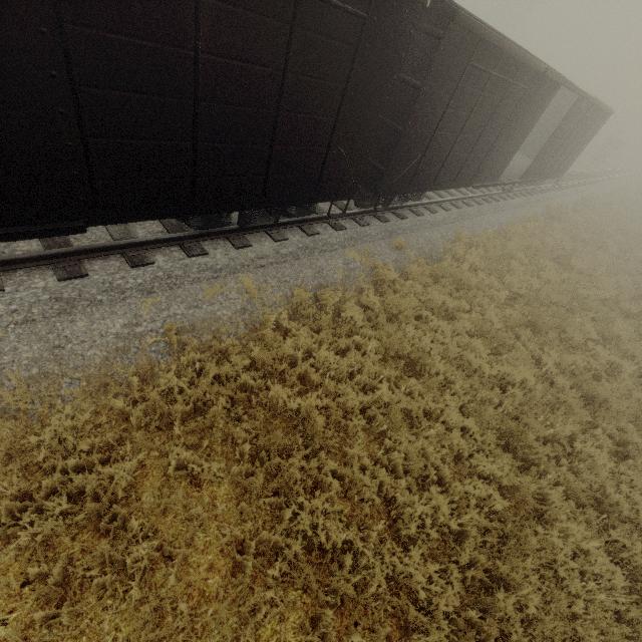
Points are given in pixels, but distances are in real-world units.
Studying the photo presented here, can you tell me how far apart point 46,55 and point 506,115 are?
11.4 meters

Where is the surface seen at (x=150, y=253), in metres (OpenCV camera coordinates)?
(-3.22, -1.28, 6.07)

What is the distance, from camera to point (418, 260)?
950cm

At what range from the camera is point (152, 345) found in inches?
198

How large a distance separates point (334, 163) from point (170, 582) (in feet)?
23.0

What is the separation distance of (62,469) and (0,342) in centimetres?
194

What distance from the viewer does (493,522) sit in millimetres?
4965

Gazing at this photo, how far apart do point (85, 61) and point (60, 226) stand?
1.88 metres

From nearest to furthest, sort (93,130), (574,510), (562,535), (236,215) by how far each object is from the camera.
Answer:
(93,130) → (562,535) → (574,510) → (236,215)

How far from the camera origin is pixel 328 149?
6176mm

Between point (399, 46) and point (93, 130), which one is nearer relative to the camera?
point (93, 130)

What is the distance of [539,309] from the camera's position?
9930 millimetres

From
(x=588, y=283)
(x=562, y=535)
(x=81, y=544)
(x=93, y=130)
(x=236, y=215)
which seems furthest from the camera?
(x=588, y=283)

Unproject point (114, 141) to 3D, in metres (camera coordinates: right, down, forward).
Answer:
(-2.53, -2.20, 3.94)

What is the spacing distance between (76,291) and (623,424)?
11201 millimetres

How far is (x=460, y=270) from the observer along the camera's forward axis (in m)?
10.1

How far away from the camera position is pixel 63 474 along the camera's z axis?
153 inches

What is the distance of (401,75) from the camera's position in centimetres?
696

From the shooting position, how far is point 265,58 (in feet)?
14.4

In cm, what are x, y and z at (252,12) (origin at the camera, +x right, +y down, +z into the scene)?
(-84, -379, 394)

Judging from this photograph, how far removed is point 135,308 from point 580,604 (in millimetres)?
7801

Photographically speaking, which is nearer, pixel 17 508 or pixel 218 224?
pixel 17 508

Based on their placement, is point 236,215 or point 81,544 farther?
point 236,215
